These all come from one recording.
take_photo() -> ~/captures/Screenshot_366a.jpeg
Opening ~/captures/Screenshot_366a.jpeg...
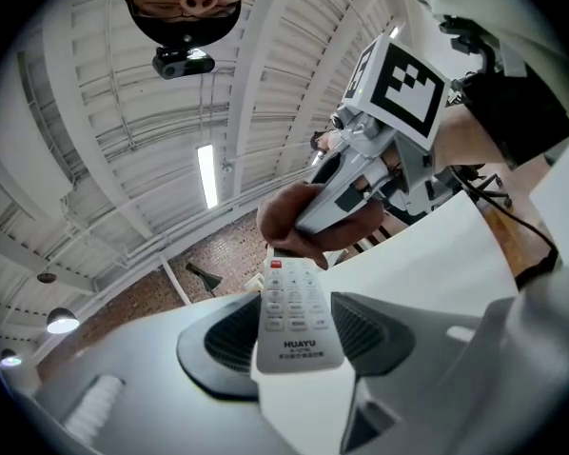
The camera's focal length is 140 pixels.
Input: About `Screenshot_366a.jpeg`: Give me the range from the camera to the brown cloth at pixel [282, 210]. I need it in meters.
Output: 0.15 m
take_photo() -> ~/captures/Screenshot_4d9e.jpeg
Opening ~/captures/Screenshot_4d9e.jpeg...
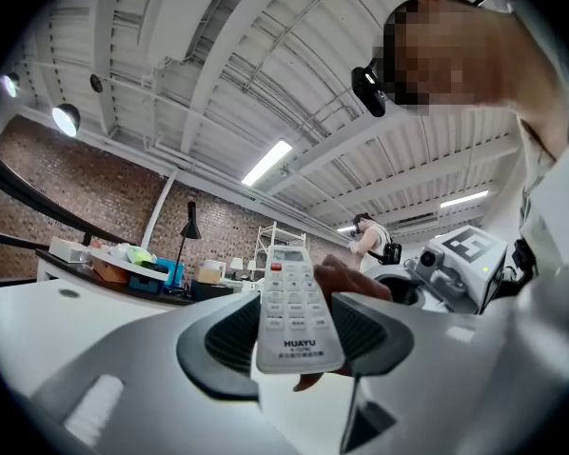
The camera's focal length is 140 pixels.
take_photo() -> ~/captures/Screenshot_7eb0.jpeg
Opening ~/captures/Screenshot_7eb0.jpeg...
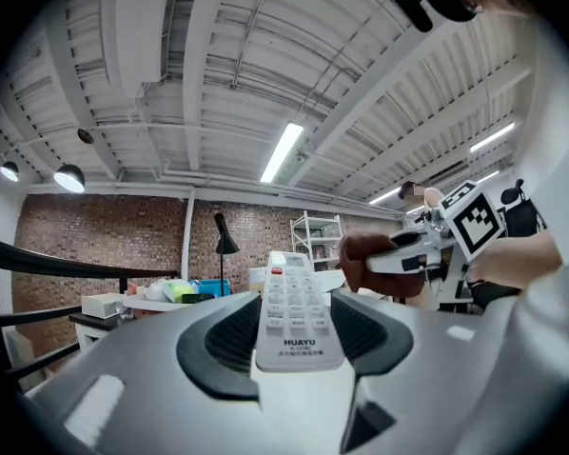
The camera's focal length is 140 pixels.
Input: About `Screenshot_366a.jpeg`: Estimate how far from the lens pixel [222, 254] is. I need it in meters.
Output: 2.91 m
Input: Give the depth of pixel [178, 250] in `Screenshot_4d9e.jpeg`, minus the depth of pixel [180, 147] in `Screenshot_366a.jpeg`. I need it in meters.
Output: 0.66 m
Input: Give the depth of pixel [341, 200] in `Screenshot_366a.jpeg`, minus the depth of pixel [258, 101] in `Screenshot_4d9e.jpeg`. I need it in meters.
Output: -1.45 m
